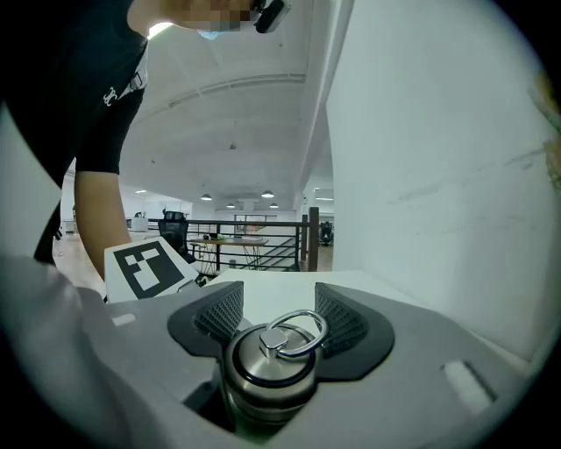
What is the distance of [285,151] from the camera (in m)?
4.050

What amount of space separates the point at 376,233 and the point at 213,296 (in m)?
0.575

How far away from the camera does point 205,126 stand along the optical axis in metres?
2.803

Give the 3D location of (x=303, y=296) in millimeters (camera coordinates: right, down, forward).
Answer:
(62, 209, 328)

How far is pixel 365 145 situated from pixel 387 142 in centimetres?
15.9

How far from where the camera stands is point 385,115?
329mm

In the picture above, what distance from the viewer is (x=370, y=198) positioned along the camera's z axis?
50.5cm

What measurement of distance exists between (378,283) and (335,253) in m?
0.540

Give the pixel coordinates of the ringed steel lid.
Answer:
(270, 356)

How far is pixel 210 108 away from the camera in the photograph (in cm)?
224.6

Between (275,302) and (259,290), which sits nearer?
(275,302)

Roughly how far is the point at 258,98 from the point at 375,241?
318.9cm

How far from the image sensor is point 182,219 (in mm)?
1943

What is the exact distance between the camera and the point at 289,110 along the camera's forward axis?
2438mm

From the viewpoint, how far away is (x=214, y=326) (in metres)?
0.069

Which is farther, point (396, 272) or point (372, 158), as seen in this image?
point (372, 158)

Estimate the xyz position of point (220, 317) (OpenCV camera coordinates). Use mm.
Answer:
(-43, 69, 76)

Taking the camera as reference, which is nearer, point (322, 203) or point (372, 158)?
point (372, 158)
